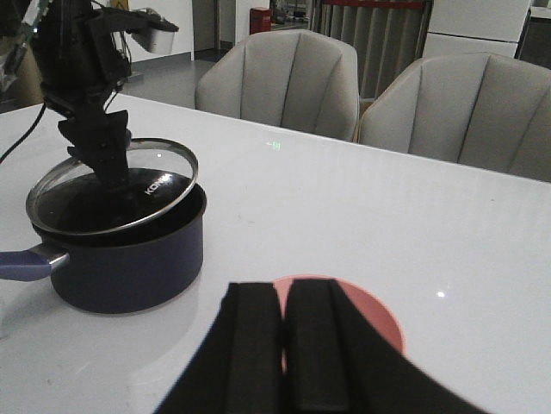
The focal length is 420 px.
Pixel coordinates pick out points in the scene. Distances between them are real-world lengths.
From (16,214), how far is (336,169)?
1.668 ft

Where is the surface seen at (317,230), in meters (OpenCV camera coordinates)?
(0.061, 0.046, 0.585)

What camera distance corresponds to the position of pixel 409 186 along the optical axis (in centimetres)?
72.7

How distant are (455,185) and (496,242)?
0.179m

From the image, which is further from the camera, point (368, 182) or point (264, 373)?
point (368, 182)

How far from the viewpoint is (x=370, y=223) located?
2.009 ft

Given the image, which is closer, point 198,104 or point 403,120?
point 403,120

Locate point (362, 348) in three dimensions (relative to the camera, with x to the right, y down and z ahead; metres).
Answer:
(0.017, 0.028, 0.078)

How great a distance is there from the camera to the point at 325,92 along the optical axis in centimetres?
116.8

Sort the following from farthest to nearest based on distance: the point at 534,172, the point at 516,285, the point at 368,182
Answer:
the point at 534,172, the point at 368,182, the point at 516,285

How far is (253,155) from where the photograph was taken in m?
0.813

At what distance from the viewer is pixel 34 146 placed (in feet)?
2.609

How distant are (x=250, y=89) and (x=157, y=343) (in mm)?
981

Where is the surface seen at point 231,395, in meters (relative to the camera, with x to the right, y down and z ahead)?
(-0.007, 0.032, 0.069)

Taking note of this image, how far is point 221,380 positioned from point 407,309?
42.5 centimetres

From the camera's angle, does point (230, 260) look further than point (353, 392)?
Yes

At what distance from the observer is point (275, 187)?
696mm

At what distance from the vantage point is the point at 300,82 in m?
1.222

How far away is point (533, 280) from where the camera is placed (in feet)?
1.689

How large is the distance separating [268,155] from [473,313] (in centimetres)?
47.0

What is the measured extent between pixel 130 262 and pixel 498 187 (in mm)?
634

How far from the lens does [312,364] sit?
0.080 metres

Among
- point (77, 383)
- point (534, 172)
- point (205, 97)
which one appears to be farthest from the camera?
point (205, 97)
